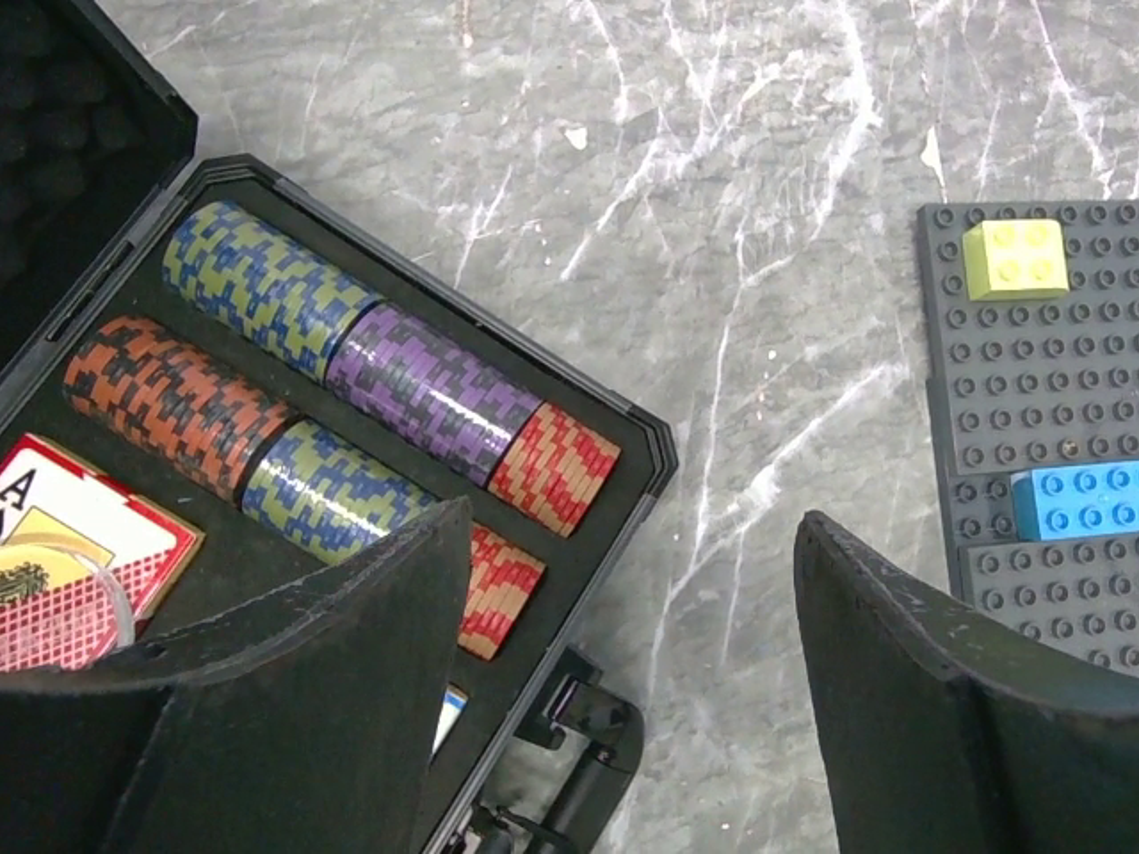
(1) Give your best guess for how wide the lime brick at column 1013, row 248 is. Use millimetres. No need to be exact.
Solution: Approx. 43 millimeters.
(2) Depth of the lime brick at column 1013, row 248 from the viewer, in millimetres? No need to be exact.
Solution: Approx. 339 millimeters.
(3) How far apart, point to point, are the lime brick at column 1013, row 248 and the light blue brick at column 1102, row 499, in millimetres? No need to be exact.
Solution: Approx. 119 millimeters.
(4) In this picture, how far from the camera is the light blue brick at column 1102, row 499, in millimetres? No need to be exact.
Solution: Approx. 341 millimeters.
